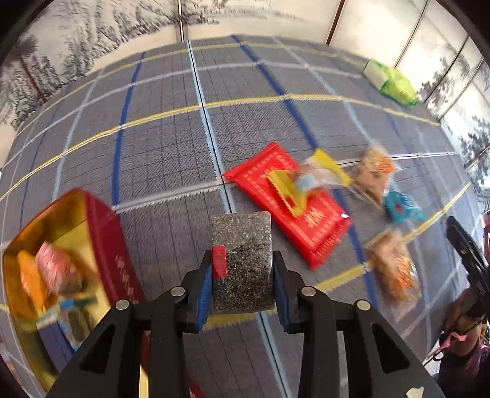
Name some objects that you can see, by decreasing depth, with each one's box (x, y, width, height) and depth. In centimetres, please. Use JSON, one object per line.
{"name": "red snack packet", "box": [223, 143, 127, 127], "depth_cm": 14.0}
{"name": "yellow wrapped candy", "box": [267, 148, 85, 69], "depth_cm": 13.5}
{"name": "clear wrapped snack", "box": [211, 212, 63, 102], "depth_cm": 10.1}

